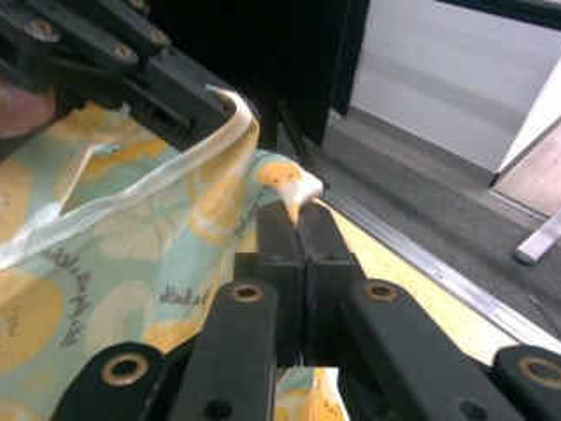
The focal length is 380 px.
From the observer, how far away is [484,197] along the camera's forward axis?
1560mm

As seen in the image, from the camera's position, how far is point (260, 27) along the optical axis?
1.300 metres

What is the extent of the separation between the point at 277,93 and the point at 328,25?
0.385 metres

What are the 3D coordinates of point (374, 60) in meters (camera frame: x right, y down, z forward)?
(0.418, -0.673, 1.735)

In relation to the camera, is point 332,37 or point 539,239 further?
point 539,239

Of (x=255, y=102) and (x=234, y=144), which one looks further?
(x=255, y=102)

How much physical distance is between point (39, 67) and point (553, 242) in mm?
1620

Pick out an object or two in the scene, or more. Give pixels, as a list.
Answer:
- cloth [86, 264]

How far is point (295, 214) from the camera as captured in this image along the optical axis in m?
0.102

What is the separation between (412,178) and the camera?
63.98 inches

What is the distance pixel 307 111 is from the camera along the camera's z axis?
1.486m

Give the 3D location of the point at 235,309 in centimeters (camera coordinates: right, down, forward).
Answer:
(-0.8, 1.7, 6.4)

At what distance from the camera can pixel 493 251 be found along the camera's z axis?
53.49 inches

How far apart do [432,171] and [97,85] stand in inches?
67.27

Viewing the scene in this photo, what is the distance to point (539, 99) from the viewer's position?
1375 mm

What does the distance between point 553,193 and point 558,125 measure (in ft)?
1.970

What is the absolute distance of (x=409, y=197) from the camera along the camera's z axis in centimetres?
154.1

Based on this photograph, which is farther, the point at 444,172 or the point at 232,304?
the point at 444,172
